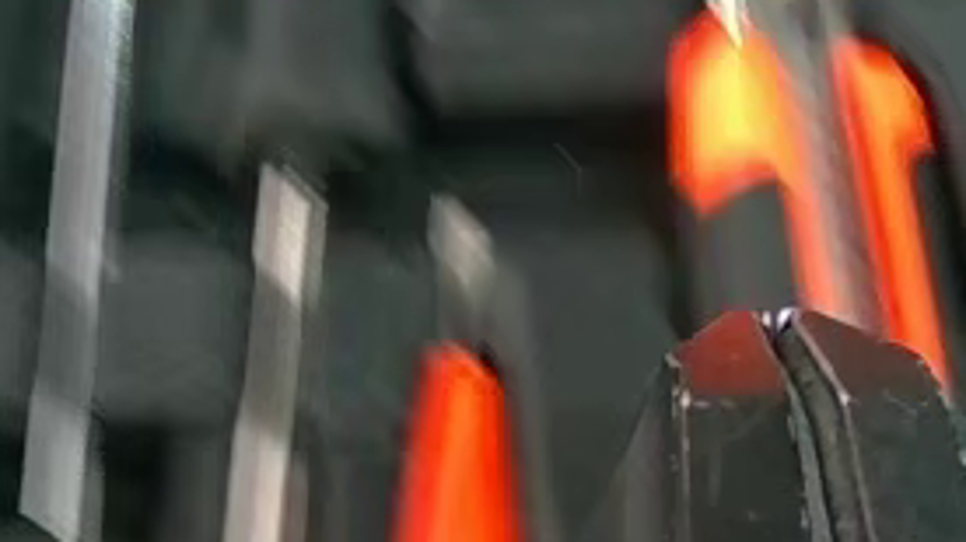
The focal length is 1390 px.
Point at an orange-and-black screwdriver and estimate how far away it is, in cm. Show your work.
Location: (810, 187)
Endpoints: (672, 152), (934, 136)
Span in pixels = √((934 - 672)² + (152 - 136)²) = 262 px
Real span ≈ 3.1 cm
Depth = focal length · real span / span in pixels = 1390 · 3.1 / 262 = 16.4 cm
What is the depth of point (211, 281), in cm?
15.2
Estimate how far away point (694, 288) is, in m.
0.151
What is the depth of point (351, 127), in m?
0.160
